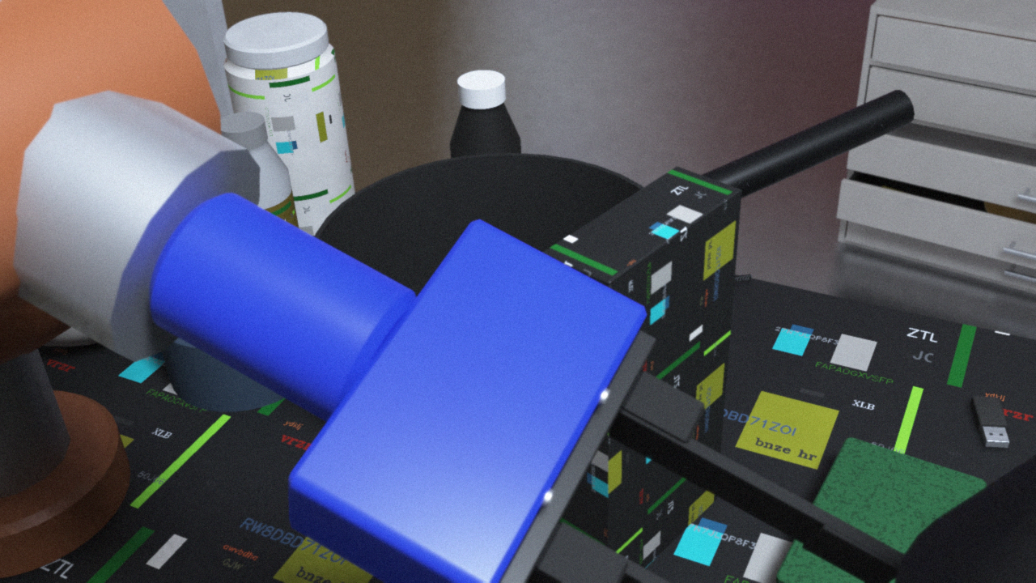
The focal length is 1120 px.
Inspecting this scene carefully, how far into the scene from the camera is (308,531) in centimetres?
29.3

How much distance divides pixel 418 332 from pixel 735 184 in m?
0.38

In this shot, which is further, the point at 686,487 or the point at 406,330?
the point at 686,487

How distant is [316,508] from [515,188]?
0.44 meters

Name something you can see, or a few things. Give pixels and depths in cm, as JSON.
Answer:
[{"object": "USB stick", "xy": [990, 420], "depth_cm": 62.9}]

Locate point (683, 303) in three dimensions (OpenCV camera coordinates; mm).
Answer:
(72, 5, 489)

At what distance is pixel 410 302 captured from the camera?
0.31m

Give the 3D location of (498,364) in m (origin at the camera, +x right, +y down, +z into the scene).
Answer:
(-0.005, 0.020, 0.299)

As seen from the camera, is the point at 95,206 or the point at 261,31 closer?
the point at 95,206

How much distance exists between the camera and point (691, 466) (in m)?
0.31

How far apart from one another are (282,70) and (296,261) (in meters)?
0.49

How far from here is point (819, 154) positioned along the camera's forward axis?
652 millimetres

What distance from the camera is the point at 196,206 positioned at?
30.9 cm

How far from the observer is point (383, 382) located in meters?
0.29

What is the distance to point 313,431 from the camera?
65.8cm

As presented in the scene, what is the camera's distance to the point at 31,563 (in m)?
0.57

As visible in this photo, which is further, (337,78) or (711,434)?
(337,78)

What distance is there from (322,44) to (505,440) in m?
0.54
